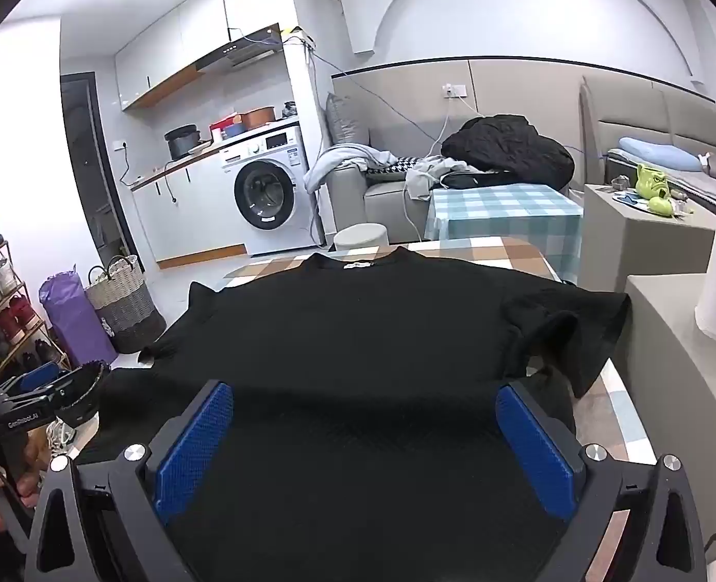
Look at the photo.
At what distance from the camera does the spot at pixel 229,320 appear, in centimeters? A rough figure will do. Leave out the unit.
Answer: 49
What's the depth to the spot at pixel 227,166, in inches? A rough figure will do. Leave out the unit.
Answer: 86
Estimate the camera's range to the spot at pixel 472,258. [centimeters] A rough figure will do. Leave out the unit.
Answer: 56
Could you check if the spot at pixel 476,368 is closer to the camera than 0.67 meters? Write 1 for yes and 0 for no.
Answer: 1
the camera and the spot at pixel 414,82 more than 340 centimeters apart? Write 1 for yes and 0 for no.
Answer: 0
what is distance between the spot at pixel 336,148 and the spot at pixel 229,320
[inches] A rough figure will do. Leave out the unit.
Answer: 64
